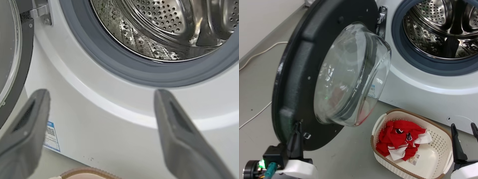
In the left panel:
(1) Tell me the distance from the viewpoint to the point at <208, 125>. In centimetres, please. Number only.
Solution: 46.7
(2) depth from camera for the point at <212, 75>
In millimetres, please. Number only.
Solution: 432
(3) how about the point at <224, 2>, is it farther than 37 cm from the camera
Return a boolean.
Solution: True
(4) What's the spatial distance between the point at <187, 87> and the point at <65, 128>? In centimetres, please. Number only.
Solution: 33.3
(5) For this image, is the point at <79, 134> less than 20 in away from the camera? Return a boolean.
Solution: False
